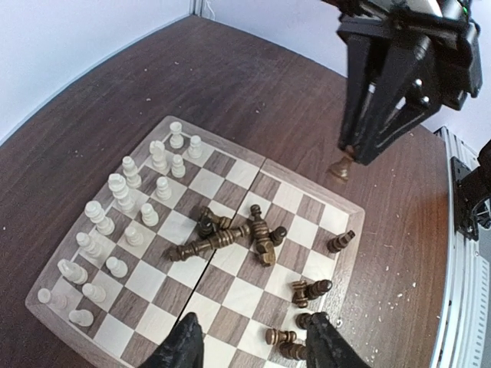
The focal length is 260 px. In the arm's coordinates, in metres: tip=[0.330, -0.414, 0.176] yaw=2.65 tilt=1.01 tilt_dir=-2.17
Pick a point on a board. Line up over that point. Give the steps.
Board: at (239, 298)
Going straight down, the gripper lands at: (227, 333)
Gap right in the image ≈ 0.010 m
Gap up in the image ≈ 0.034 m
Image right, in the arm's axes = (cos(yaw), sin(yaw)) = (cos(2.65), sin(2.65)) = (-0.882, 0.472)
Image up, in the arm's axes = (-sin(yaw), cos(yaw)) = (-0.472, -0.882)
Move = gap right × image right + gap up × image up = 0.010 × (-0.882, 0.472) + 0.034 × (-0.472, -0.882) = (-0.025, -0.025) m
New position = tip + move = (0.330, -0.414) + (-0.025, -0.025) = (0.305, -0.439) m
Distance to move = √((-0.025)² + (-0.025)²) = 0.035 m
Lined up already (within 0.02 m)? 0.035 ≥ 0.02, so no
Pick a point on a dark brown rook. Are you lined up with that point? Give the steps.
Dark brown rook: at (338, 243)
Going straight down, the gripper lands at: (227, 333)
Gap right in the image ≈ 0.107 m
Gap up in the image ≈ 0.088 m
Image right, in the arm's axes = (cos(yaw), sin(yaw)) = (cos(2.65), sin(2.65)) = (-0.882, 0.472)
Image up, in the arm's axes = (-sin(yaw), cos(yaw)) = (-0.472, -0.882)
Move = gap right × image right + gap up × image up = 0.107 × (-0.882, 0.472) + 0.088 × (-0.472, -0.882) = (-0.136, -0.027) m
New position = tip + move = (0.330, -0.414) + (-0.136, -0.027) = (0.194, -0.441) m
Distance to move = √((-0.136)² + (-0.027)²) = 0.139 m
Lined up (within 0.02 m)? 0.139 ≥ 0.02, so no
